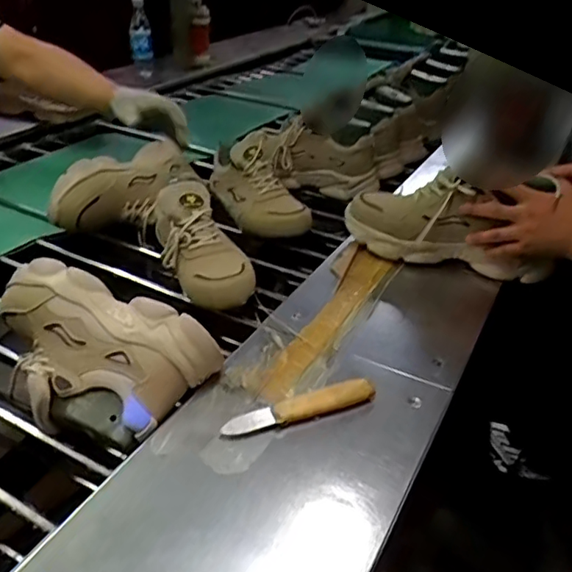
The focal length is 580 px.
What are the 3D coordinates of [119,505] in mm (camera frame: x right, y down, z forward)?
(-141, 185, 482)

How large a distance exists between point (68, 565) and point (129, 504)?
67 millimetres

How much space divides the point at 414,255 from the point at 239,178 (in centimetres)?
32.3

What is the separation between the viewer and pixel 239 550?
46.0cm

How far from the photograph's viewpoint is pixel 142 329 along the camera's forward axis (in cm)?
57.6

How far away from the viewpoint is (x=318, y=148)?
3.333ft

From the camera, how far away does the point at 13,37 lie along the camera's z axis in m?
1.06

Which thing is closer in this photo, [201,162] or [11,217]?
[11,217]

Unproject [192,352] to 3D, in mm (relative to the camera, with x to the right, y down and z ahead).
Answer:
(-93, 66, 572)

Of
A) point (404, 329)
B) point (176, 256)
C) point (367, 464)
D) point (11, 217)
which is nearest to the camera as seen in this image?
point (367, 464)

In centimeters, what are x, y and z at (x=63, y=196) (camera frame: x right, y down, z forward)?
(-33.1, -13.3, 85.5)

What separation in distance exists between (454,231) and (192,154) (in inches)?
24.61

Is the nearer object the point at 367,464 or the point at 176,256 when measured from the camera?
the point at 367,464

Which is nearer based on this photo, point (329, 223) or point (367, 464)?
point (367, 464)

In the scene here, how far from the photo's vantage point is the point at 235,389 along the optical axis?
60.0 cm

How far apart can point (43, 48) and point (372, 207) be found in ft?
2.32

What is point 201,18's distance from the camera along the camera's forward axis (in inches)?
61.93

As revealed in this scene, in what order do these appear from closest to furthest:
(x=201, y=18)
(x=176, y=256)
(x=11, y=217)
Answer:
(x=176, y=256)
(x=11, y=217)
(x=201, y=18)

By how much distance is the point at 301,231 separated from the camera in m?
0.92

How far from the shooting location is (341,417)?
0.57 metres

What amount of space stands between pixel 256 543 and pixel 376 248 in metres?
0.46

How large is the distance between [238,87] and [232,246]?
1.04 m

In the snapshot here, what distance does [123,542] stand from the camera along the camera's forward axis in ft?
1.47
